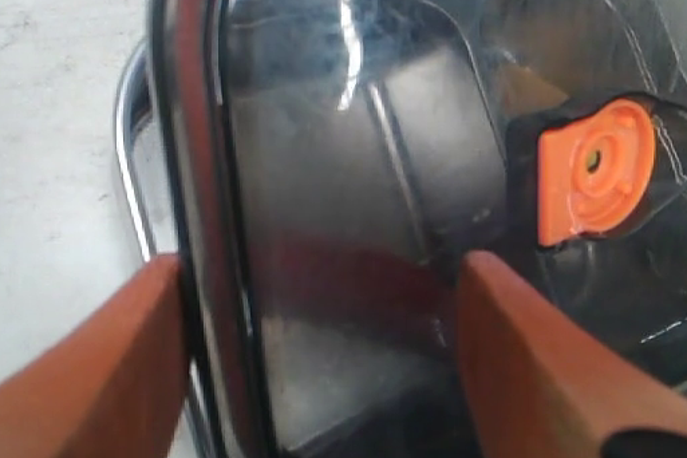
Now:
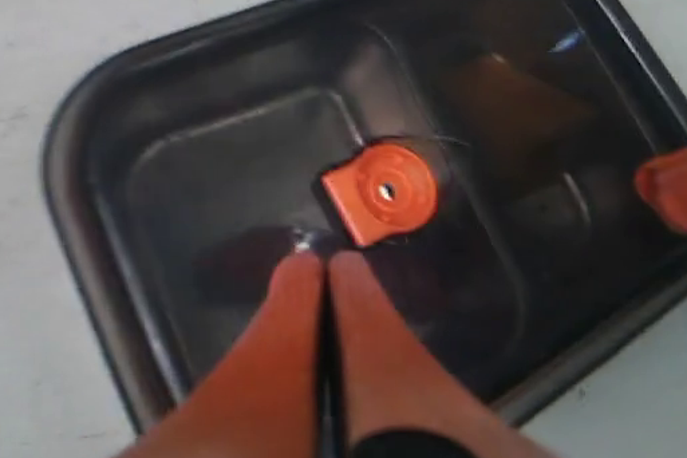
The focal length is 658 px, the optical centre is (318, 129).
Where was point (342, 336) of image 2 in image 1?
on the gripper
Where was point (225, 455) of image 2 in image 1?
on the gripper
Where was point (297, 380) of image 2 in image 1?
on the gripper
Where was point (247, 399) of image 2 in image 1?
on the gripper
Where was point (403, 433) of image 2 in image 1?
on the gripper
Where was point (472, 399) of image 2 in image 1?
on the gripper
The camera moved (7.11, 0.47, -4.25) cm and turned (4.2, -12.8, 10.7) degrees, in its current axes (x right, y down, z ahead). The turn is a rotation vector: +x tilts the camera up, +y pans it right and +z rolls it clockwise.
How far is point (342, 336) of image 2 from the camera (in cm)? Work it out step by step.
Same point in image 1: it moves with the camera, so can't triangulate
Estimated depth ≈ 8.9 cm
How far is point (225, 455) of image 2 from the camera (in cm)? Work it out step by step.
Same point in image 1: it moves with the camera, so can't triangulate
Estimated depth ≈ 6.1 cm
